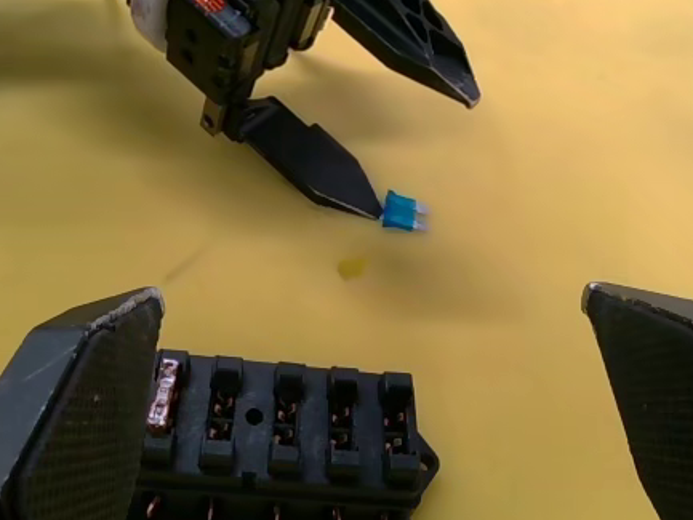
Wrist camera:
<question>Looking at this photo, what's the depth of the spot at column 152, row 423? Give it in centimeters.</question>
<answer>14.7 centimeters</answer>
<question>Looking at this photo, what's the depth of the blue fuse near column 404, row 212? Give it in centimeters.</question>
<answer>25.7 centimeters</answer>
<question>Looking at this photo, what's the depth of the spot at column 152, row 188? Give it in centimeters.</question>
<answer>24.7 centimeters</answer>
<question>Looking at this photo, what's the depth of the spot at column 439, row 210? Give it in centimeters.</question>
<answer>26.7 centimeters</answer>
<question>Looking at this photo, what's the depth of the spot at column 325, row 397? Give it in centimeters.</question>
<answer>16.9 centimeters</answer>
<question>Looking at this photo, what's the depth of the spot at column 56, row 143? Give it in centimeters.</question>
<answer>25.3 centimeters</answer>
<question>From this vantage point, how far off is the spot at column 364, row 400? Give it in centimeters.</question>
<answer>17.1 centimeters</answer>
<question>Depth to the spot at column 234, row 140, please. Give it in centimeters.</question>
<answer>26.6 centimeters</answer>
